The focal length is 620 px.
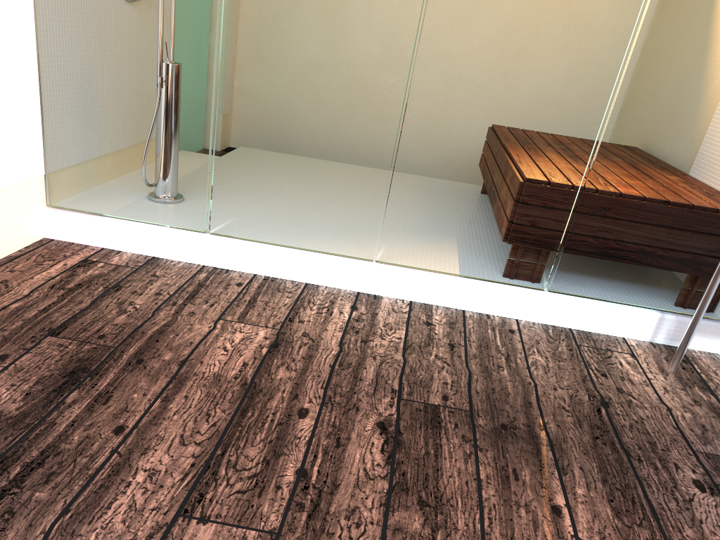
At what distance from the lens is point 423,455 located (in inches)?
62.7

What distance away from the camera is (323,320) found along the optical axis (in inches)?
87.1

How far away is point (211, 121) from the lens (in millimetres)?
2313

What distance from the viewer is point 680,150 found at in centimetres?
216

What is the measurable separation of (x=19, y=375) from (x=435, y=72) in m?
1.60

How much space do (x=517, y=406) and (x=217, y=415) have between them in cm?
88

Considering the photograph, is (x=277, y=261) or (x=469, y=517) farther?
(x=277, y=261)

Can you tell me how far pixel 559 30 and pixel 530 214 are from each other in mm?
630

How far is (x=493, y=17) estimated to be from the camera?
207 centimetres

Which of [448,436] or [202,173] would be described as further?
[202,173]

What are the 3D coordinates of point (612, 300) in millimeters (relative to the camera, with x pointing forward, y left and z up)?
(2422, -980, -22)

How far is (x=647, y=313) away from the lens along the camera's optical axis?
94.7 inches

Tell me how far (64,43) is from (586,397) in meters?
2.19

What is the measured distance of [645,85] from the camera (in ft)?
6.85

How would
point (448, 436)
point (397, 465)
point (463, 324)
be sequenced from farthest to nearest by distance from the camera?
1. point (463, 324)
2. point (448, 436)
3. point (397, 465)

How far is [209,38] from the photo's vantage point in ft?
7.21

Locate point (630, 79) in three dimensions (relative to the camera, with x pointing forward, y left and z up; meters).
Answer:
(2.09, -0.91, 0.72)

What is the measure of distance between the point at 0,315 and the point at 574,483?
1741 millimetres

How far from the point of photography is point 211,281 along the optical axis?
94.1 inches

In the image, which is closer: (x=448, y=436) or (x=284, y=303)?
(x=448, y=436)

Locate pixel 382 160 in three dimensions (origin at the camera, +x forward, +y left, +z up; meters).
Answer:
(2.29, -0.08, 0.49)

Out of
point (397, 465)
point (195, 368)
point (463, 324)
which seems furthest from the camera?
point (463, 324)

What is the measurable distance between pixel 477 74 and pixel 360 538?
1.57 metres
